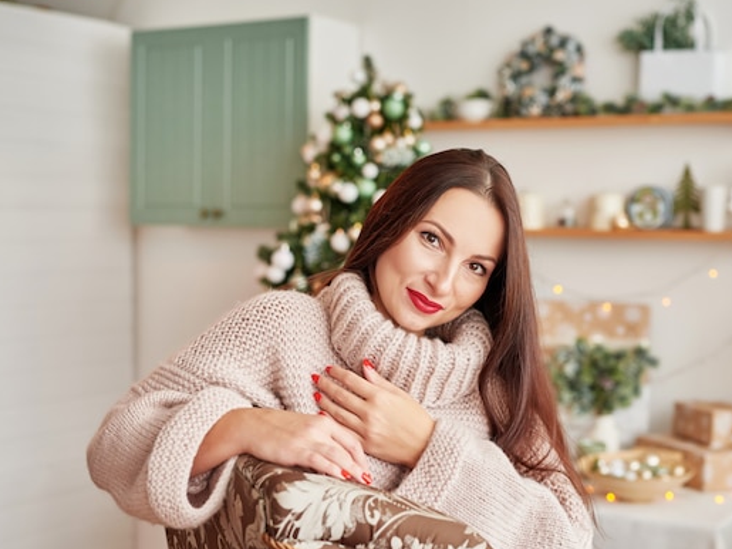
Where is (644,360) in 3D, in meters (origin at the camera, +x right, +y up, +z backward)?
(0.89, -0.27, -3.65)

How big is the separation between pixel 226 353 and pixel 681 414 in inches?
84.5

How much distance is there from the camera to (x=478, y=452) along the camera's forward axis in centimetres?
184

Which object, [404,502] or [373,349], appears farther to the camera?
[373,349]

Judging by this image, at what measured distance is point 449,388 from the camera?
1.97 meters

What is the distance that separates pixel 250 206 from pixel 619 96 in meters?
1.34

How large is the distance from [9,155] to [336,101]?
4.01 feet

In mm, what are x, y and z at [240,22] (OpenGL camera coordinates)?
(-454, 916, -4189)

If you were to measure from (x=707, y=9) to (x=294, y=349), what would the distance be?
2.34 metres

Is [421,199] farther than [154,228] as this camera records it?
No

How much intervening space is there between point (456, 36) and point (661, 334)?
127 cm

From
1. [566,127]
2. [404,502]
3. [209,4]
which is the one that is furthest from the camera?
[209,4]

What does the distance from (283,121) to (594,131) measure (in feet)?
3.51

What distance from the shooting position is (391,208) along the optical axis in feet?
6.46

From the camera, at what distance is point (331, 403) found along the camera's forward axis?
6.21 feet

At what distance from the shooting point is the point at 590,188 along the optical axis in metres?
3.87

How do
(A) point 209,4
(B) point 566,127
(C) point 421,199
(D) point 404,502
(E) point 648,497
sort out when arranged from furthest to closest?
(A) point 209,4
(B) point 566,127
(E) point 648,497
(C) point 421,199
(D) point 404,502

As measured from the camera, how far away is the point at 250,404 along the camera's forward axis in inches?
72.8

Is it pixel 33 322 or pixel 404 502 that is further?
pixel 33 322

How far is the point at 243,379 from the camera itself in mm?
1876

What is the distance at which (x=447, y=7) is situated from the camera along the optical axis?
13.5 ft

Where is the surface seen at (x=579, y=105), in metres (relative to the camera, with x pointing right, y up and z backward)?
(0.70, 0.55, -3.76)

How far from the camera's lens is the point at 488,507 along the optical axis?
1.81 metres
